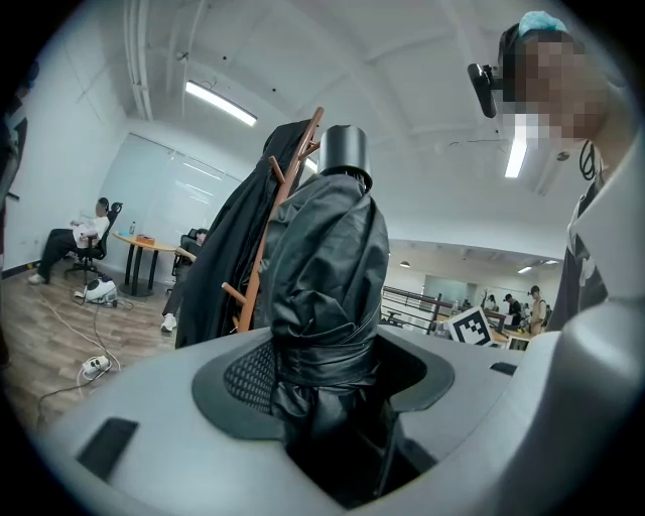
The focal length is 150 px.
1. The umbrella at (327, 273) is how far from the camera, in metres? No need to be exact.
0.08 metres
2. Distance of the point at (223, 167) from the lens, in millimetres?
2661 millimetres
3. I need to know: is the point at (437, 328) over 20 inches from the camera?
No
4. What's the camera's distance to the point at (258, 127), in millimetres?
2581 millimetres
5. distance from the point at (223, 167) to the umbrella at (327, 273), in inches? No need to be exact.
153 inches
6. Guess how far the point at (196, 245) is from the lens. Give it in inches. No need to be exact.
76 inches
